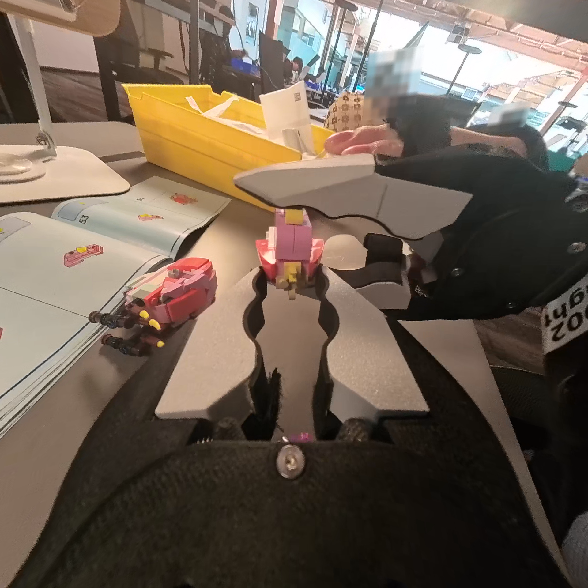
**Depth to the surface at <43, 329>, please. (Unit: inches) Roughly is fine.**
7 in

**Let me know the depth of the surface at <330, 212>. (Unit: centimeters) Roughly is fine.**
11 cm

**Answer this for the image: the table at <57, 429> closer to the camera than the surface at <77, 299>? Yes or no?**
Yes

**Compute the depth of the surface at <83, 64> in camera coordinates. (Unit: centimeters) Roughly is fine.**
349 cm

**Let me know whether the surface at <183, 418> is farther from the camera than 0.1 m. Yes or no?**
No

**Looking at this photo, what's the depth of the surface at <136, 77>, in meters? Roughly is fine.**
2.13 m

